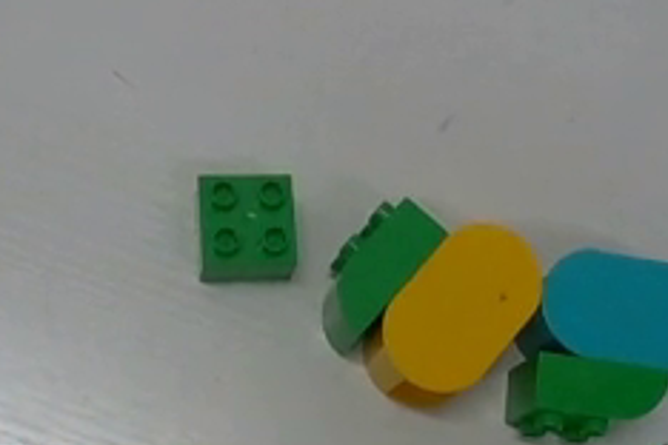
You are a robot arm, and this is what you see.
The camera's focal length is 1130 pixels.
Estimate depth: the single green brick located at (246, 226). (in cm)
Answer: ~37.0 cm.
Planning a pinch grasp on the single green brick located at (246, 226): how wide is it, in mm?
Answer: ~32 mm.
